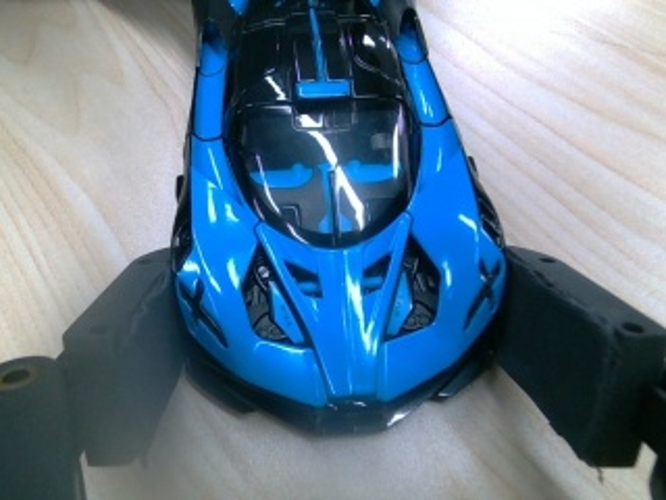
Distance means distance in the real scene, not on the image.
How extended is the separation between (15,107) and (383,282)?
5.33 inches

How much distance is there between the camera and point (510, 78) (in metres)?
0.154

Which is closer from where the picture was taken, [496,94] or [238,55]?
[238,55]

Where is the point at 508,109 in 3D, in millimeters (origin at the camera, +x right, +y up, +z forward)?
(55, 44, 147)

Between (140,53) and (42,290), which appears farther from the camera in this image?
(140,53)

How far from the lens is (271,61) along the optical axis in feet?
0.291

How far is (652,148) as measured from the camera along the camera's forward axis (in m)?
0.141

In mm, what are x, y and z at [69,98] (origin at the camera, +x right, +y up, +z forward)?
(-85, 49, 140)

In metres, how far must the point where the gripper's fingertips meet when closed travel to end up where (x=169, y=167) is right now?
0.058

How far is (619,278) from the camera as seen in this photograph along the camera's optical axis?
11.8 cm

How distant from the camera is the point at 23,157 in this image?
0.127 m

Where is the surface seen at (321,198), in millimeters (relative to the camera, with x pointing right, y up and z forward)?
(-3, 10, 91)

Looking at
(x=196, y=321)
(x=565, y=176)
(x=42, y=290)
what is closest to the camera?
(x=196, y=321)

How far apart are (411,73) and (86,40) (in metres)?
0.126

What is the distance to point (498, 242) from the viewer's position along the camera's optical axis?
84mm

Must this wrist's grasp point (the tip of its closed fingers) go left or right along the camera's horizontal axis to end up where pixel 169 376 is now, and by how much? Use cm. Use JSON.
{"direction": "left", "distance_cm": 2.9}

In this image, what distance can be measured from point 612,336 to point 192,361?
0.068 m

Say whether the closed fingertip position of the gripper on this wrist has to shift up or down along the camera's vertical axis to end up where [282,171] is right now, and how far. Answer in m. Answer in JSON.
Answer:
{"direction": "up", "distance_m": 0.022}

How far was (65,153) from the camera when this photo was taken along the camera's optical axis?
12.9 centimetres

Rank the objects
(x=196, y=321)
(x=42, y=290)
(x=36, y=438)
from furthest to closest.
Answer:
(x=42, y=290)
(x=196, y=321)
(x=36, y=438)

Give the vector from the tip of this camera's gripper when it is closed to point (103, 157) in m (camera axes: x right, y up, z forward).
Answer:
(-0.068, 0.034, 0.016)

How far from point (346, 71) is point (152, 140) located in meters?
0.073

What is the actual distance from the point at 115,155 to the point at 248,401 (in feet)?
0.281

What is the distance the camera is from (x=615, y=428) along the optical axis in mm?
67

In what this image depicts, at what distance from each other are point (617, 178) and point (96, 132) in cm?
15.4

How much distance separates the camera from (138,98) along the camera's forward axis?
141 mm

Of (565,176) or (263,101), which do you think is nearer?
(263,101)
